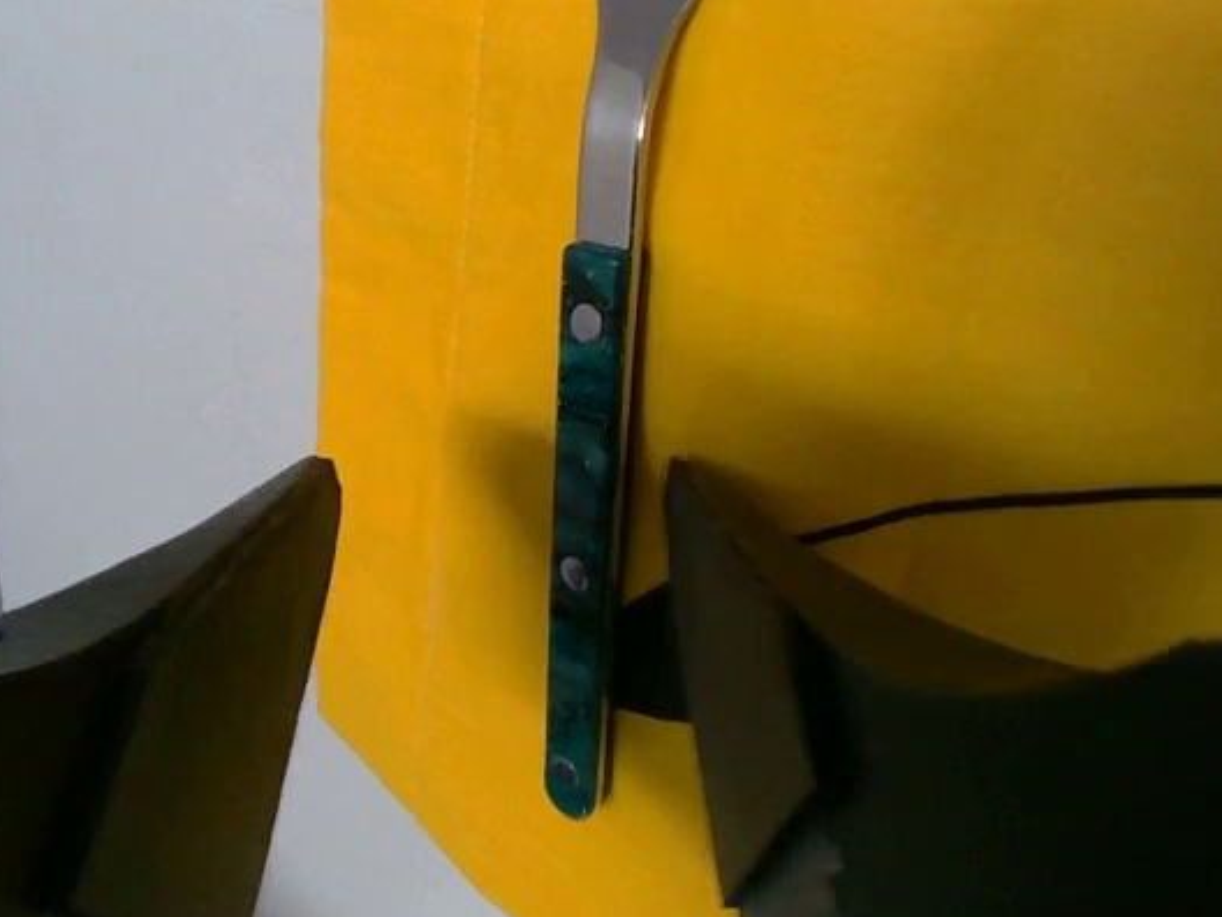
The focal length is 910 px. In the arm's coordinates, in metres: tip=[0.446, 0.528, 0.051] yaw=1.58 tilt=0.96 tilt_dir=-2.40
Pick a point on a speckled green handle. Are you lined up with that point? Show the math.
Speckled green handle: pixel (598, 394)
Where the gripper would land if lowered vertically: (547, 467)
Gap right in the picture: about 0.012 m
Gap up in the picture: about 0.016 m
Picture right, in the arm's axes = (cos(yaw), sin(yaw)) = (cos(1.58), sin(1.58)) = (-0.009, 1.000)
Picture up, in the arm's axes = (-sin(yaw), cos(yaw)) = (-1.000, -0.009)
Move = gap right * picture right + gap up * picture up = 0.012 * (-0.009, 1.000) + 0.016 * (-1.000, -0.009) = (-0.016, 0.012) m
Goal = tip + move = (0.446, 0.528) + (-0.016, 0.012) = (0.430, 0.540) m
Length of the move = sqrt((-0.016)^2 + 0.012^2) = 0.02000 m
Lined up (within 0.02 m)? 0.02000 >= 0.02, so no
